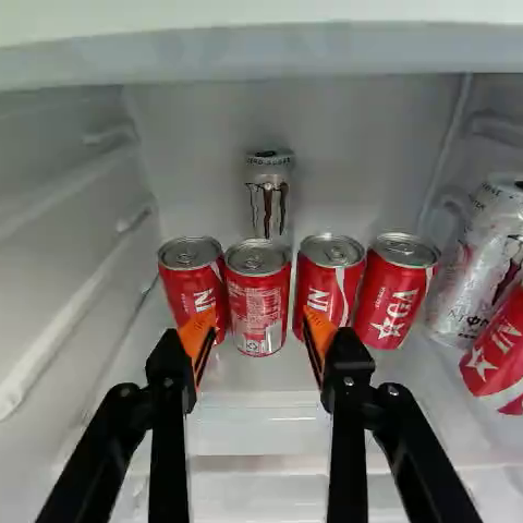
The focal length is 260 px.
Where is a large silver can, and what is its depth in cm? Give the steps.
Pixel: (269, 168)
Endpoints: (248, 195), (289, 197)
Span in the image = √((289 − 248)² + (197 − 195)²) = 41 px
Real span ≈ 4.6 cm
Distance from the camera = focal length × real span ÷ span in the image = 260 × 4.6 ÷ 41 = 29.2 cm
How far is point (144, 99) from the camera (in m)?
0.29
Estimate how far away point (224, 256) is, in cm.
21.9
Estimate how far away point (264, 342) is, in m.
0.24
